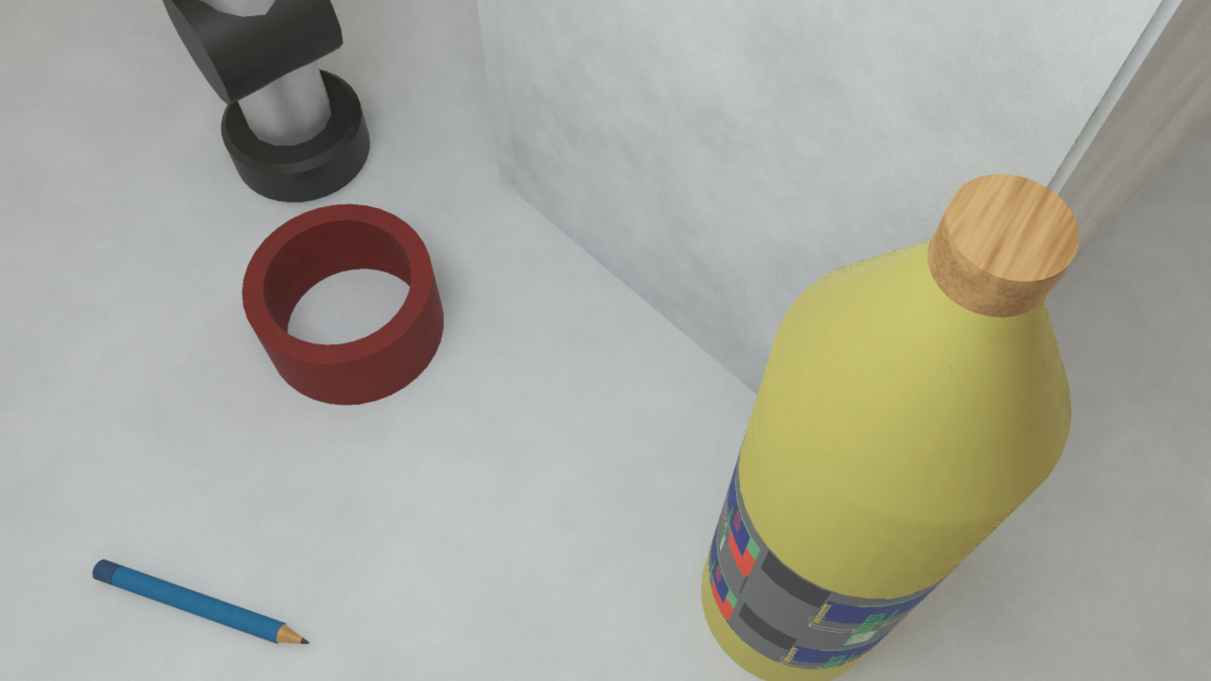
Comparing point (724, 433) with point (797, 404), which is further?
point (724, 433)

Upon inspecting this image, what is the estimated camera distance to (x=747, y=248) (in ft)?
1.550

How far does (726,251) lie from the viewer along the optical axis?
48.8 centimetres

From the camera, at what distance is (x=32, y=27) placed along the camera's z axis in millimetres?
690

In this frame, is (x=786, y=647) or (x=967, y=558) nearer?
(x=786, y=647)

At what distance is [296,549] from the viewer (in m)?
0.520

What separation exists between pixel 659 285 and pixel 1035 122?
10.90 inches

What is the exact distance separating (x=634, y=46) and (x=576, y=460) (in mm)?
217

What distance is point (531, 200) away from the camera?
618mm

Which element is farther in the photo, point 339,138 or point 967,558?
point 339,138

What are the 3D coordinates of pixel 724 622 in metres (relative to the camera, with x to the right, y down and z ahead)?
(0.053, 0.127, 0.469)

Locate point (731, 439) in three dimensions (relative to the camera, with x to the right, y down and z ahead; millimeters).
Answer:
(67, 52, 551)

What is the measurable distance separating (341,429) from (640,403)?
160 mm

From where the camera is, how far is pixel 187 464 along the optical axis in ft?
1.776

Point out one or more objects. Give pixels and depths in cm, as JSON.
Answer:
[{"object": "bottle", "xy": [892, 433], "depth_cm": 27.5}]

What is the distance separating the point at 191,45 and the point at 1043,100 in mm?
426

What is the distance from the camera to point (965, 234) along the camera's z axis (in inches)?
9.36

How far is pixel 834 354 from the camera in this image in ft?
0.930
